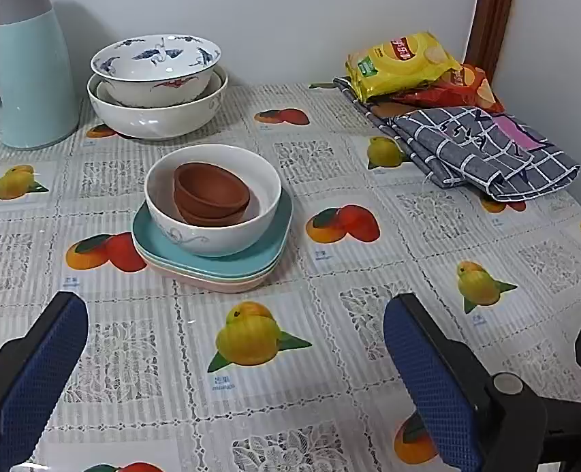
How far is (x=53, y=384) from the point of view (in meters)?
0.084

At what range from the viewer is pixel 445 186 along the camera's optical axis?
0.519m

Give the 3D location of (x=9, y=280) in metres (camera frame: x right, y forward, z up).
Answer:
(-0.265, 0.335, -0.050)

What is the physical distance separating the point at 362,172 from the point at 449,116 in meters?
0.183

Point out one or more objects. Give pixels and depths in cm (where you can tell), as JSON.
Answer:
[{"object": "blue-patterned bowl", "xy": [156, 63], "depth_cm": 57.3}, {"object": "larger white bowl", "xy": [158, 117], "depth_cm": 46.6}, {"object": "folded checked cloth", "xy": [481, 154]}, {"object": "teal thermos jug", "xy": [28, 59], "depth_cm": 40.9}]

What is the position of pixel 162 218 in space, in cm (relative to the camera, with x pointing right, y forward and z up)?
(-10.3, 32.8, 1.3)

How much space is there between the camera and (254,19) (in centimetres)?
61.9

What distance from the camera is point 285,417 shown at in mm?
296

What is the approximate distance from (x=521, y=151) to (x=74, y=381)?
2.092 ft

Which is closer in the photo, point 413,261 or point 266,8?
point 413,261

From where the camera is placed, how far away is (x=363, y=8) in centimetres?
66.9

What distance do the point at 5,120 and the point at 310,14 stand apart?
51.9 cm

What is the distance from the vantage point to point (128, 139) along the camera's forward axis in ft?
1.719

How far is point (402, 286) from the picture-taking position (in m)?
0.404

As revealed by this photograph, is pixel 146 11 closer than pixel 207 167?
No

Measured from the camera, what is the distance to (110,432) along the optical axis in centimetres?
26.2

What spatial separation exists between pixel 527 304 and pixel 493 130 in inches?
11.94

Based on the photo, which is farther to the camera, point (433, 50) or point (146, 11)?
point (433, 50)
